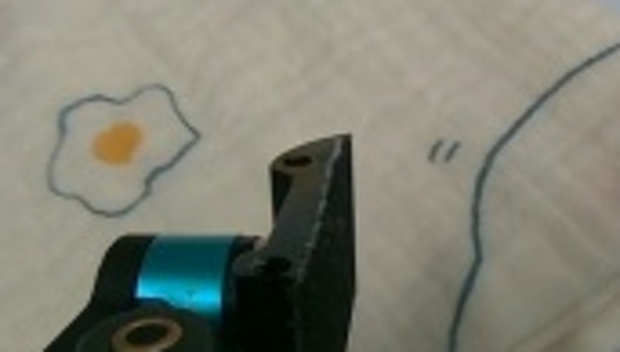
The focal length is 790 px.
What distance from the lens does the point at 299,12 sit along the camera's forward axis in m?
0.165

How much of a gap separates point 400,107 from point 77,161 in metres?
0.063

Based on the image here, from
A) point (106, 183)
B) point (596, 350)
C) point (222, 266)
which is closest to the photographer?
point (222, 266)

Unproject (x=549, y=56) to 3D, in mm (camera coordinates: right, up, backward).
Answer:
(45, 23, -144)

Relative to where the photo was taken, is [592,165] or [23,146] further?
[23,146]

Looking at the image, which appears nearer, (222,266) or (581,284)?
(222,266)

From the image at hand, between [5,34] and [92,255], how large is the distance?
6.5 cm

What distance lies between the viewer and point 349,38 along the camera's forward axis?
0.520ft

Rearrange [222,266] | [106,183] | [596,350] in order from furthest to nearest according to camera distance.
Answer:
[106,183] > [596,350] > [222,266]

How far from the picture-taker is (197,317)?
0.071 meters

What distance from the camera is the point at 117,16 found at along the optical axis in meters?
0.178

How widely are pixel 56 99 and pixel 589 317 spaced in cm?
11.4

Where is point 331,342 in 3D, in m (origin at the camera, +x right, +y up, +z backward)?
(0.003, -0.017, -0.082)

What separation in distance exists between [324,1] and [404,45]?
0.022 metres

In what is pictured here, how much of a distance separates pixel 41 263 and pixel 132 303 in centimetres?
7.8

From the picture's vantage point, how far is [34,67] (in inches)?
6.92

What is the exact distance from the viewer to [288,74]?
0.517ft

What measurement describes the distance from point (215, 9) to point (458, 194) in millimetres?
71

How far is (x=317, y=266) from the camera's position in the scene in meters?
0.076

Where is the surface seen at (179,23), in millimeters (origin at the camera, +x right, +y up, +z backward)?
(-27, 32, -172)

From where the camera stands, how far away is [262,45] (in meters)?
0.163

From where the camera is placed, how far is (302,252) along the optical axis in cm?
7.3

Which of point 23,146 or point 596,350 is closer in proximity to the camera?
point 596,350
